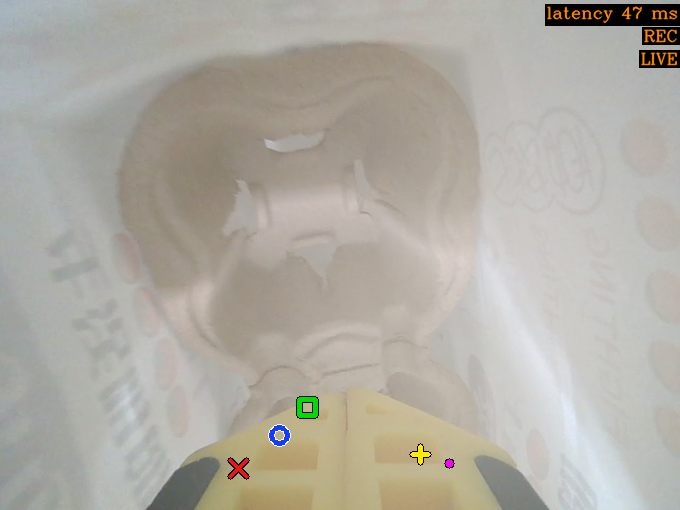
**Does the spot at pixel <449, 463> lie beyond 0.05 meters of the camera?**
Yes.

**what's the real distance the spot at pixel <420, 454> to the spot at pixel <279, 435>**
0.024 meters.

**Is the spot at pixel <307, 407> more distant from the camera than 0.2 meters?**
No.

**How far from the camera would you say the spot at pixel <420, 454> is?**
0.071 meters.

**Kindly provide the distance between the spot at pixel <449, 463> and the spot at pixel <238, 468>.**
0.032 meters.

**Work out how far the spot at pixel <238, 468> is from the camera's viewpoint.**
0.061 meters.

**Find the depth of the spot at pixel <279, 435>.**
0.071 meters.

